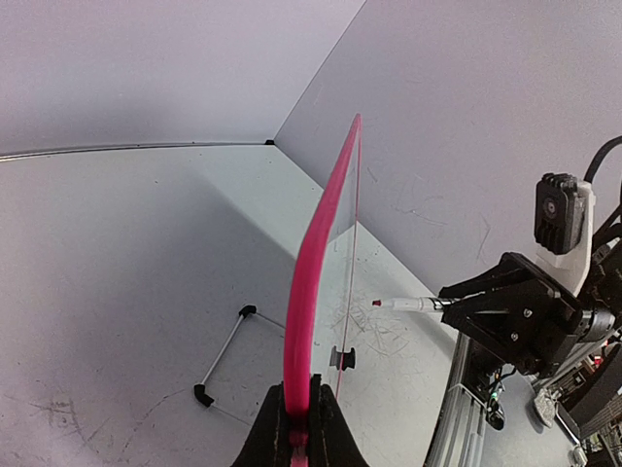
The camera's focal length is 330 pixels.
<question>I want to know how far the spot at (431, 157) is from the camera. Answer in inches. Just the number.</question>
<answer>30</answer>
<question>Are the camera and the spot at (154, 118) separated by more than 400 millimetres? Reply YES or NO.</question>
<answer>YES.</answer>
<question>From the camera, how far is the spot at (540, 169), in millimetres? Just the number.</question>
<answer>626</answer>
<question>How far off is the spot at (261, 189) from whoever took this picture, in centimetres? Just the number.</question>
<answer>71</answer>
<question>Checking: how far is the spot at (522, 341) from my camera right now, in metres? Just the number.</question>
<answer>0.20</answer>
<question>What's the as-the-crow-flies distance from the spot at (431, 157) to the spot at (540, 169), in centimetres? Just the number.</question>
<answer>27</answer>
